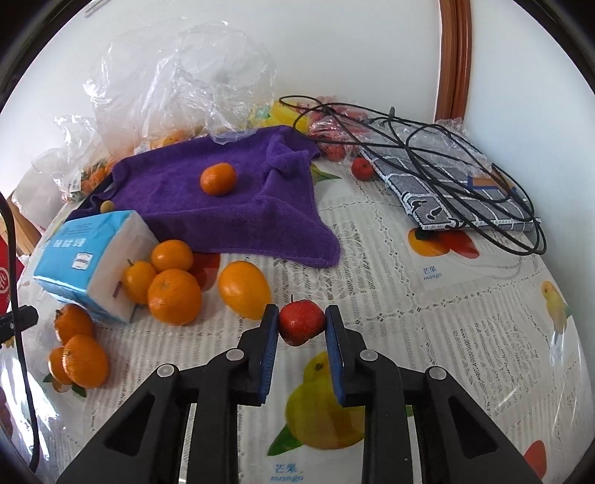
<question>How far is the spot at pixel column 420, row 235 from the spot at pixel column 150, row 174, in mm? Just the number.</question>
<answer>409</answer>
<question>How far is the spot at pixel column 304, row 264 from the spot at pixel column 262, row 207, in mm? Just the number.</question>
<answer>54</answer>
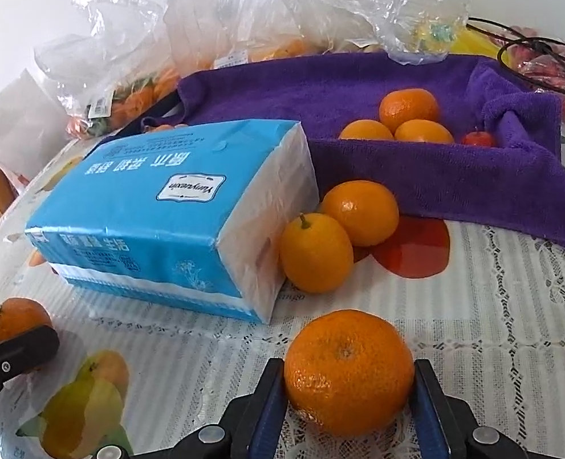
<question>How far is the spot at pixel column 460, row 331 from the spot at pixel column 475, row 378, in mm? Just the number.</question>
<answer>21</answer>
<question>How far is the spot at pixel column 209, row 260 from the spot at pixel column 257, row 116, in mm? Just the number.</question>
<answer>231</answer>
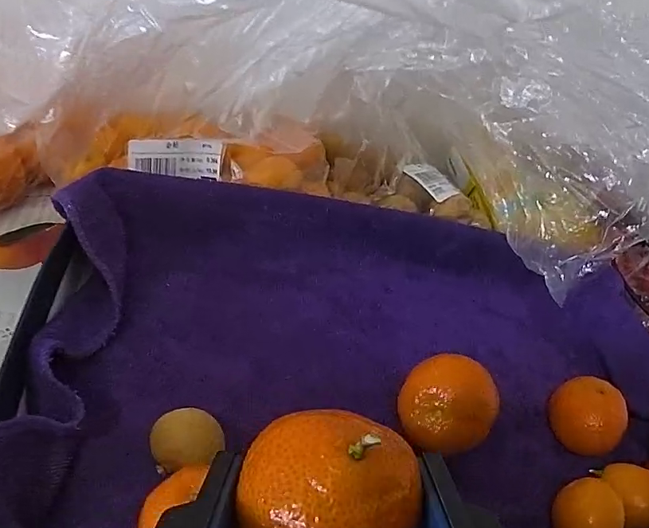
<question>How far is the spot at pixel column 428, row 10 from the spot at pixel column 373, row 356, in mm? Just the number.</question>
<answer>160</answer>
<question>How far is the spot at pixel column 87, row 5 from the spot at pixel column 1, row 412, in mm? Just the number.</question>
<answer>140</answer>
